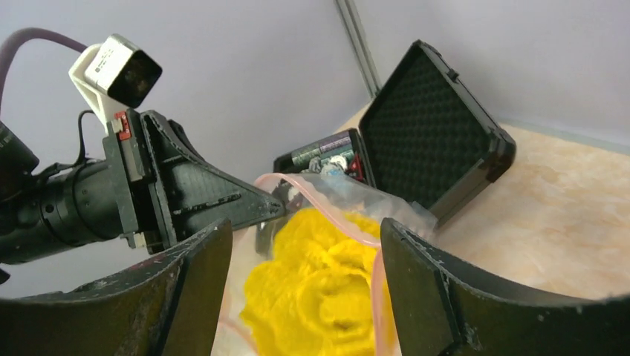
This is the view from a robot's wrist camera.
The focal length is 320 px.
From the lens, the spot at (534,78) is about 53.8 centimeters away.
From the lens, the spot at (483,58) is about 58.7 centimeters away.
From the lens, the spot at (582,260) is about 40.3 centimeters away.
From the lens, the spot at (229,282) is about 62.9 centimeters away.
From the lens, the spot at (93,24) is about 53.0 centimeters away.
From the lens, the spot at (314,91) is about 81.7 centimeters away.
